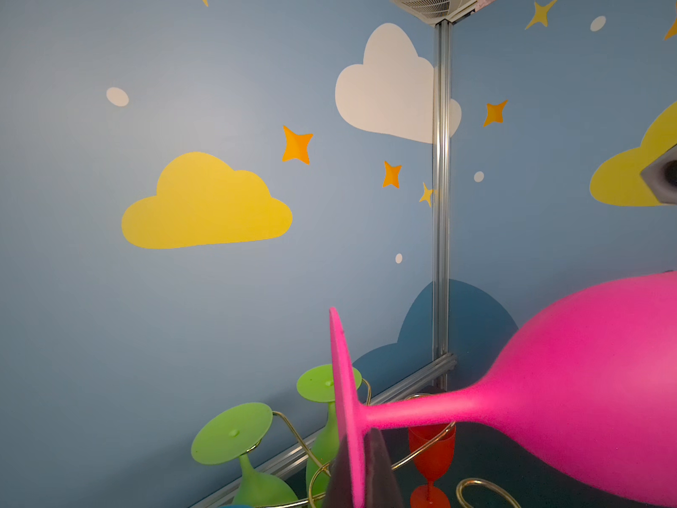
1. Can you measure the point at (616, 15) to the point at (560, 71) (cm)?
9.1
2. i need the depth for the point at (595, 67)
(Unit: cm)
52.1
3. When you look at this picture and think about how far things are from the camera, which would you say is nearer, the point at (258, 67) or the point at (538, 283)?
point at (258, 67)
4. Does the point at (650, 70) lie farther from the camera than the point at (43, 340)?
Yes.
